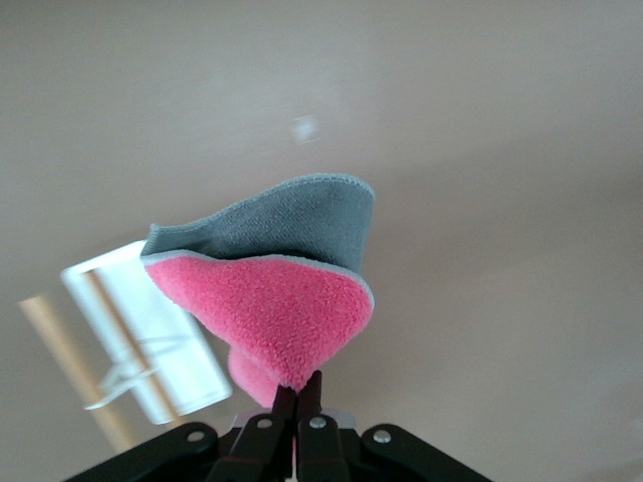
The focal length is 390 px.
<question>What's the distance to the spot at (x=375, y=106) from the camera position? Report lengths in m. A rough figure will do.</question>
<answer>Around 0.47 m</answer>
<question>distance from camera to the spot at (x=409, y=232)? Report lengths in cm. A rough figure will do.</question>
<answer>Around 51 cm</answer>
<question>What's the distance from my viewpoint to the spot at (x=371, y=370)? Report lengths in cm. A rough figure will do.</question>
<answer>Around 56 cm</answer>
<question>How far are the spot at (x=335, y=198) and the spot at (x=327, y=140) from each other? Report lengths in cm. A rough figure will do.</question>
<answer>Around 32 cm</answer>
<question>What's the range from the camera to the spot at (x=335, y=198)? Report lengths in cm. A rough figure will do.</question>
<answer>Around 16 cm</answer>
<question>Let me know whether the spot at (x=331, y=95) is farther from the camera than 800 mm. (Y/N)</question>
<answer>N</answer>
